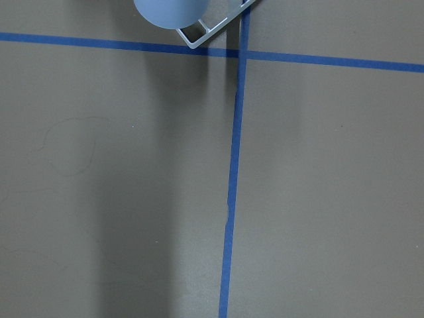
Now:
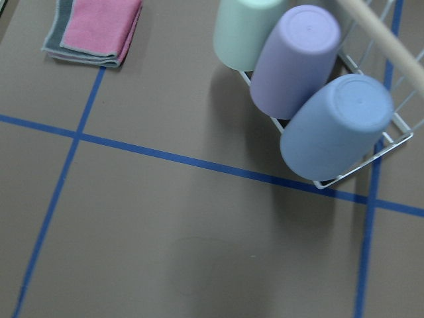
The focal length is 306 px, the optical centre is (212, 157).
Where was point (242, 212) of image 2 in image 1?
[117, 84]
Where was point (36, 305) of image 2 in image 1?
out of view
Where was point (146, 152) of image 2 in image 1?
[3, 37]
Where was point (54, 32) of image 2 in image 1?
out of view
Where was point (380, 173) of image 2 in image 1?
[249, 24]
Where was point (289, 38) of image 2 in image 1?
out of view
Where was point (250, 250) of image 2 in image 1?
[130, 121]
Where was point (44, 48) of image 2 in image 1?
out of view
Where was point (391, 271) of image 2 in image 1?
[263, 117]
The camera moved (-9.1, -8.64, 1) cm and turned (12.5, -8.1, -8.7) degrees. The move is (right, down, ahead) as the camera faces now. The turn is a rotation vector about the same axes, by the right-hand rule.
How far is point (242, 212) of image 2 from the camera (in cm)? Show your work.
Match in image 1: (117, 84)
Lens distortion: small
Without the rotation = (117, 84) rotated by (-12.5, 8.1, 8.7) degrees = (171, 144)
Shift in x = 171 - 242 = -71 px
Pixels from centre = 171 - 212 = -41 px
Depth = (focal length * move right - pixels from centre * move ahead) / shift = (306 * (-9.1) - (-41) * 1) / (-71) = (-2784.6 - (-41)) / (-71) = -2743.6 / (-71) = 38.6 cm
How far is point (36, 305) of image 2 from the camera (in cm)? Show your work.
Match in image 1: out of view, so can't triangulate
Depth ~ 39.0 cm
